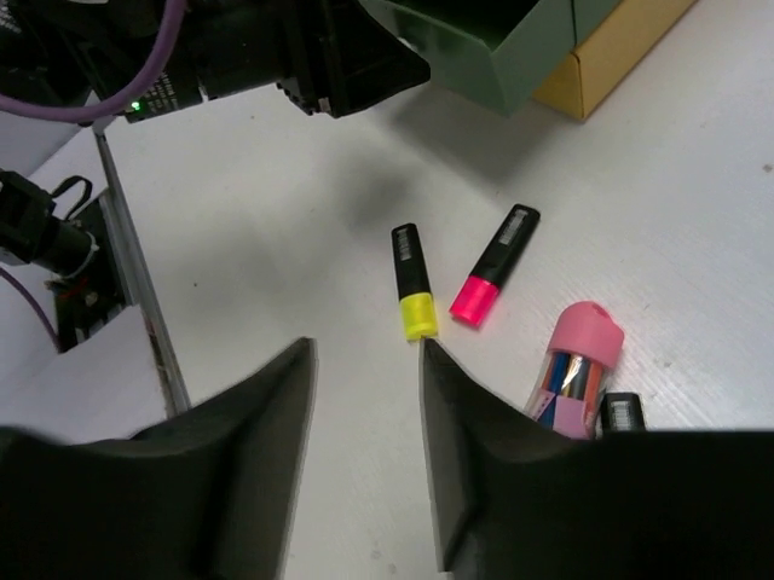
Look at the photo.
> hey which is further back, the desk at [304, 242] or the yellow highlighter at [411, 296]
The desk.
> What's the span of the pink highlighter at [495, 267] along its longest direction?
10.7 centimetres.
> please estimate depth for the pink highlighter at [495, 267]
36.0 centimetres.
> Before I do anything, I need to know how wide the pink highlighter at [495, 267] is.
2.7 centimetres.
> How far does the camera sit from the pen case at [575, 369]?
28.7 centimetres.
